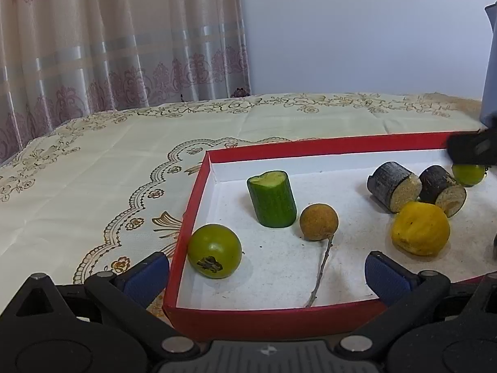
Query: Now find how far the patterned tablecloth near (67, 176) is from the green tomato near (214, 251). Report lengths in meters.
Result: 0.305
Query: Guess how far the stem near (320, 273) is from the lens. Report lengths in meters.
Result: 0.189
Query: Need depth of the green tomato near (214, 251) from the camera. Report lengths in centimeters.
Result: 17.7
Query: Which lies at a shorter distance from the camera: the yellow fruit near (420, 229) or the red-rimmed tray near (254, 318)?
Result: red-rimmed tray
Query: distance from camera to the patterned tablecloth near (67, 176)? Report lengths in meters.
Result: 0.353
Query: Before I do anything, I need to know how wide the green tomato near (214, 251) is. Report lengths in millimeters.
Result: 35
